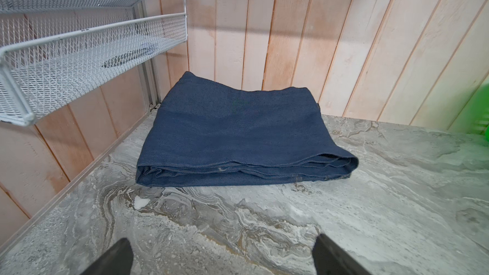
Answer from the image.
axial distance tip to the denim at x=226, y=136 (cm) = 24.0
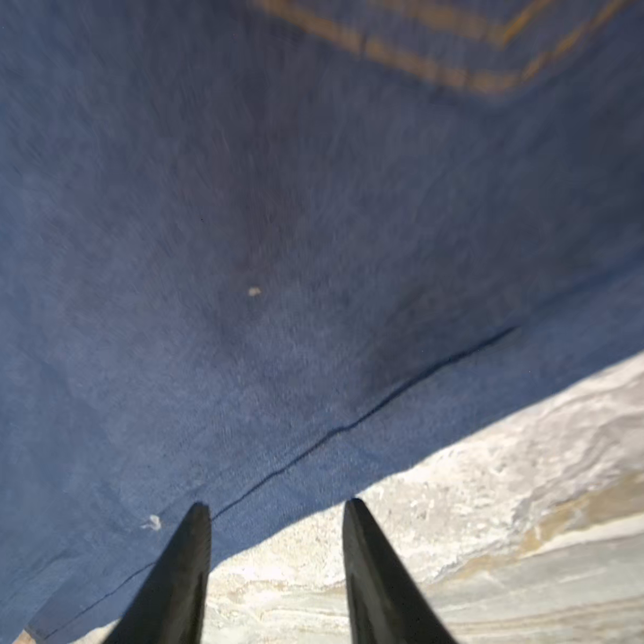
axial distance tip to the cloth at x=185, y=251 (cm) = 4.1
